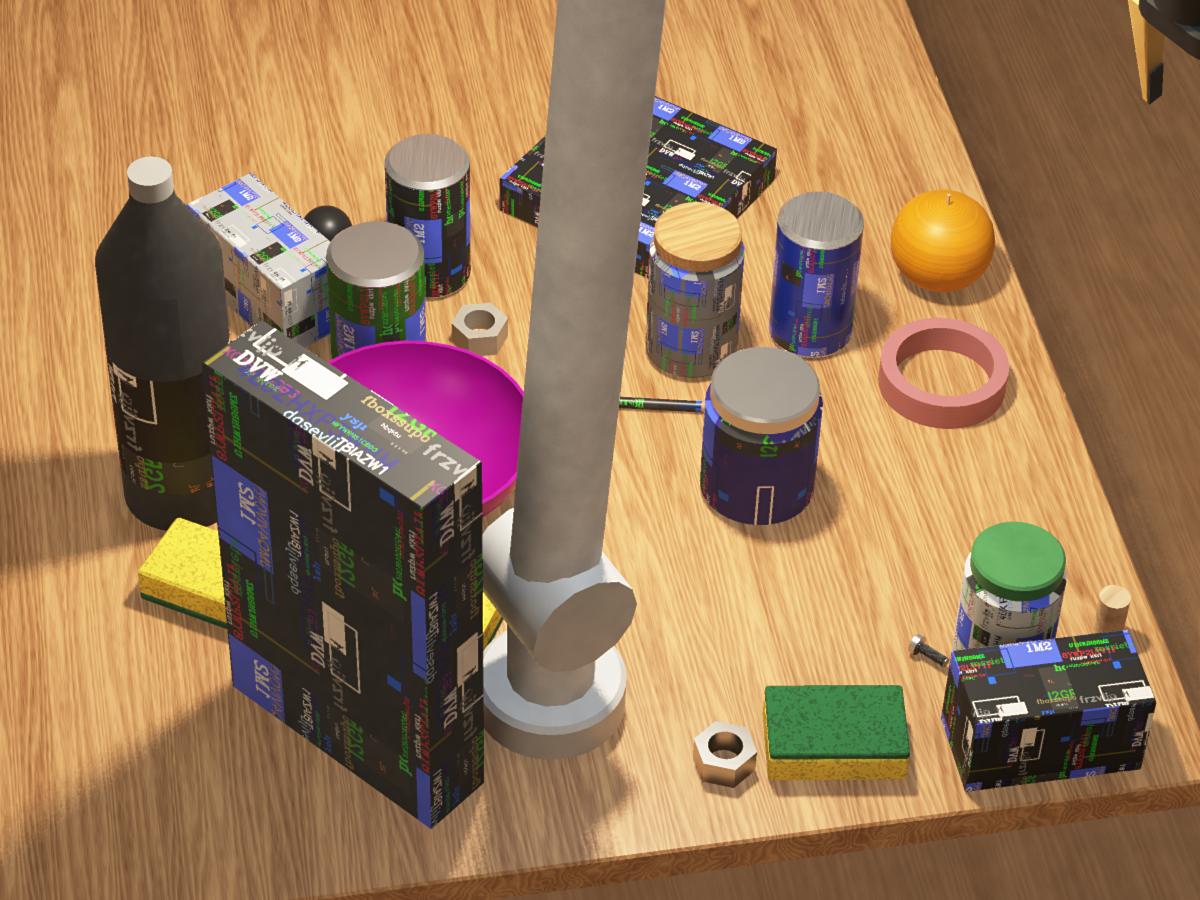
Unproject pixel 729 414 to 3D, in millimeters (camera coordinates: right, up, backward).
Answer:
(93, 26, -2231)

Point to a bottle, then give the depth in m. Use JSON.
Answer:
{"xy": [161, 345], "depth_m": 2.149}

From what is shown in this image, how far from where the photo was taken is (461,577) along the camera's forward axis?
195.3cm

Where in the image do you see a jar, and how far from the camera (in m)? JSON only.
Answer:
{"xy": [761, 436], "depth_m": 2.233}

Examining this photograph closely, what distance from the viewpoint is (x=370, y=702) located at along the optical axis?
205.5 centimetres

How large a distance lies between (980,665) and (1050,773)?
0.093 metres

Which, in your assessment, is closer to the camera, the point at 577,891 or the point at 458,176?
the point at 458,176

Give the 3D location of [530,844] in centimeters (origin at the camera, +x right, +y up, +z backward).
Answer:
(-4.7, -26.6, -209.1)

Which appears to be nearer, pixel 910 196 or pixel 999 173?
pixel 910 196

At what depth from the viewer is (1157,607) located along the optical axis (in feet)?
10.740

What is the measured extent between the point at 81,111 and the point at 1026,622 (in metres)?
0.968

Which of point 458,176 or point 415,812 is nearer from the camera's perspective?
point 415,812

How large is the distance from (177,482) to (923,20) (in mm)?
1954

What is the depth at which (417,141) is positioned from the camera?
7.918 ft

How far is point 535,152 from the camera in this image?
100.02 inches

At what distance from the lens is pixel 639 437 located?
93.06 inches

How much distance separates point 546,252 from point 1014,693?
483 mm

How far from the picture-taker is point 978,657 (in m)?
2.119

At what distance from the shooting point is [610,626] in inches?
81.75
